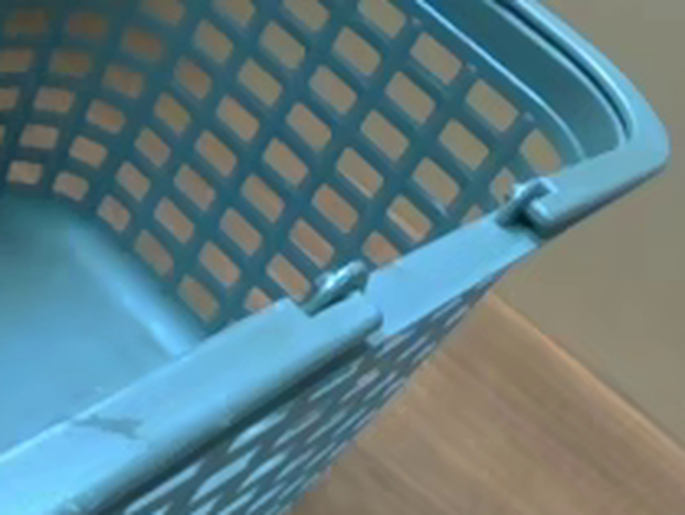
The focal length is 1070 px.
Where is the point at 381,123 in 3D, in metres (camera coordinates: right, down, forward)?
(0.020, -0.064, 0.506)

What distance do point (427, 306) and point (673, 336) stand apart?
561 millimetres

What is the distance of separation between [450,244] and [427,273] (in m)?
0.020

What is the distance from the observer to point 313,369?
0.208 meters

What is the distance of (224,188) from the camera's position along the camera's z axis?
1.783ft

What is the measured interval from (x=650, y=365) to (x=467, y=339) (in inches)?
5.70

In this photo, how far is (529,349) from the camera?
0.787 m

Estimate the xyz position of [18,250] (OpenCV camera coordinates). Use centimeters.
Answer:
(-15.8, -0.5, 55.8)

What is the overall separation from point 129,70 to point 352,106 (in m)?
0.125

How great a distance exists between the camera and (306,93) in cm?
50.9

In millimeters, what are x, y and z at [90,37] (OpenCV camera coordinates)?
(-123, -110, 539)

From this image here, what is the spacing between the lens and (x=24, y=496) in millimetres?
163

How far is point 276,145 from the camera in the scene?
0.537 meters

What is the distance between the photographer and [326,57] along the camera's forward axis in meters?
0.502

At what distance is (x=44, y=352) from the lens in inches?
20.60

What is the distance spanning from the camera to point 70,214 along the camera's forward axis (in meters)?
0.585
